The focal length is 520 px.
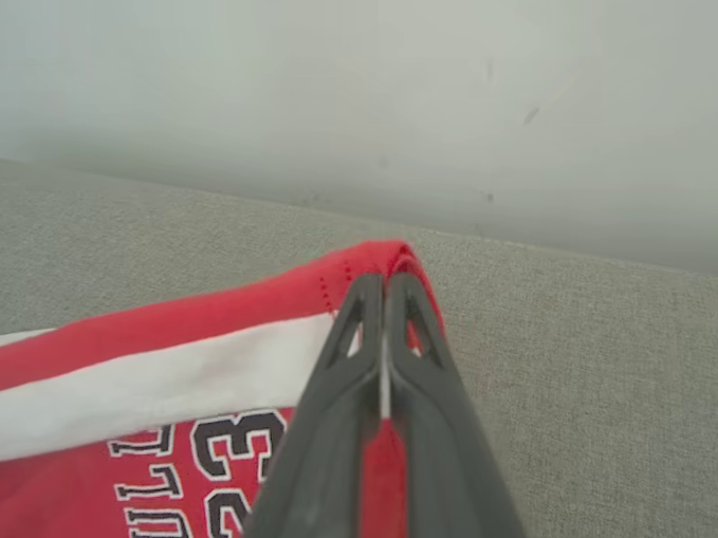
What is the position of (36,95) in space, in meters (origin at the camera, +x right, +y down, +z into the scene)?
(-0.341, -0.184, 0.558)

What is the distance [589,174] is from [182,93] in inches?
13.86

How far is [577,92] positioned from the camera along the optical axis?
315mm

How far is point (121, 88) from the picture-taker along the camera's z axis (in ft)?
1.616

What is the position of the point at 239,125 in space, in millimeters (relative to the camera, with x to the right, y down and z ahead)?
(-107, -129, 466)

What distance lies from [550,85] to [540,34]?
3.5 centimetres

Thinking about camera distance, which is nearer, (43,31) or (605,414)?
(605,414)

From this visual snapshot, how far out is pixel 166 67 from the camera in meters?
0.447

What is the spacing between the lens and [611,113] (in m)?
0.317

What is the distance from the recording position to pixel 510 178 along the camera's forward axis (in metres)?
0.392

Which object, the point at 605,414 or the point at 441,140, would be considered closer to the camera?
the point at 605,414

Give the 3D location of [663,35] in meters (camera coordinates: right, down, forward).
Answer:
(0.170, -0.131, 0.267)

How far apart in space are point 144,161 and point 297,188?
0.188 meters

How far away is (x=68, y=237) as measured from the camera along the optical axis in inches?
13.85

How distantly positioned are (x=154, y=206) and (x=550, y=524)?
30.4cm

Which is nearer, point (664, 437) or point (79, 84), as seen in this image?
point (664, 437)

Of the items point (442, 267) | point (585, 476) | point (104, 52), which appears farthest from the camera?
point (104, 52)

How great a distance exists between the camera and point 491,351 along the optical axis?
0.252 meters

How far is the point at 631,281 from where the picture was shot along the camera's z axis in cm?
27.2

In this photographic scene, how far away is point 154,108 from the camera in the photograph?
1.624 ft

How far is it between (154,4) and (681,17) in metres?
0.367

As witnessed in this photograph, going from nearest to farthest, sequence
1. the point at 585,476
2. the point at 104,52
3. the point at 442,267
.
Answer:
the point at 585,476 → the point at 442,267 → the point at 104,52

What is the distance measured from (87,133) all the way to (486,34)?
0.461 metres
